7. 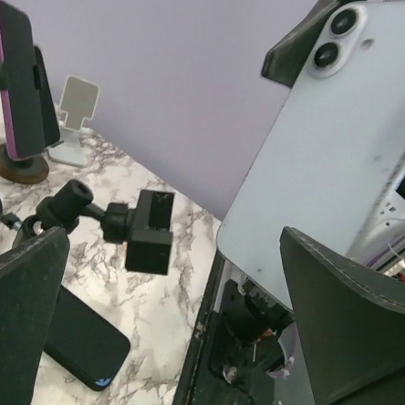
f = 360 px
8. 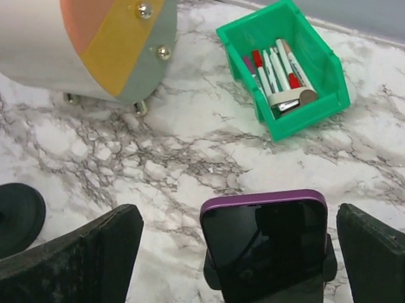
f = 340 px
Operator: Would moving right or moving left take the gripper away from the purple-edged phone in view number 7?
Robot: right
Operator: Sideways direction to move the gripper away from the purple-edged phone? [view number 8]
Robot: left
